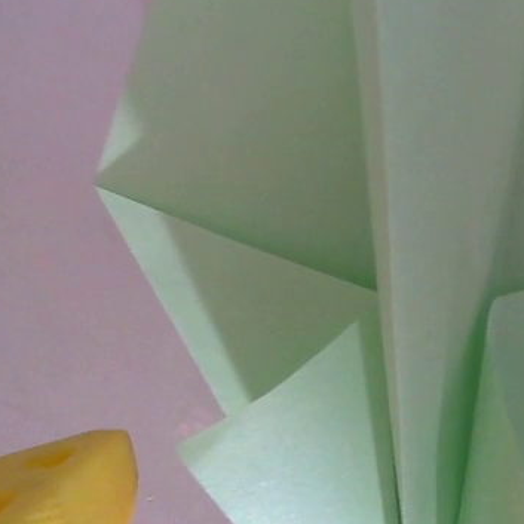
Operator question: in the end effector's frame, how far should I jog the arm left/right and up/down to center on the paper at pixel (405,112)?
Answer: 0.009m to the right, then 0.050m up.
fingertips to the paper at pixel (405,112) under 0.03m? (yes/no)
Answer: No.
